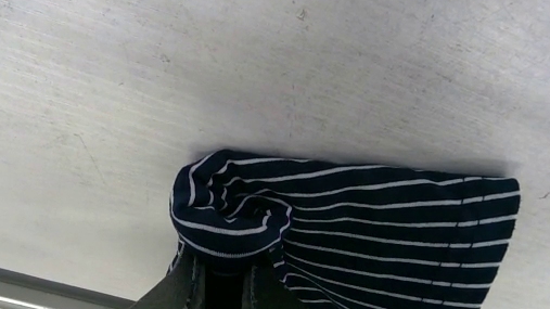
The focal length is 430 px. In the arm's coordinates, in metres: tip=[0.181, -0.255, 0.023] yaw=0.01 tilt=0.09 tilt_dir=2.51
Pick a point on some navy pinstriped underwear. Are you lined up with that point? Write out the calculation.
Navy pinstriped underwear: at (382, 239)
Spot straight below the gripper: (238, 214)
Error right in the image ≈ 0.050 m
Error up in the image ≈ 0.005 m, ignoring height (the point only appears below the landing spot because of the viewpoint)
Image right, in the arm's axes = (cos(yaw), sin(yaw)) = (cos(0.01), sin(0.01)) = (1.000, 0.010)
Image up, in the arm's axes = (-sin(yaw), cos(yaw)) = (-0.010, 1.000)
Move = error right × image right + error up × image up = 0.050 × (1.000, 0.010) + 0.005 × (-0.010, 1.000) = (0.050, 0.005) m
Goal = tip + move = (0.181, -0.255) + (0.050, 0.005) = (0.231, -0.250) m
Distance to move = √(0.050² + 0.005²) = 0.050 m
Lined up (within 0.02 m)? 0.050 ≥ 0.02, so no
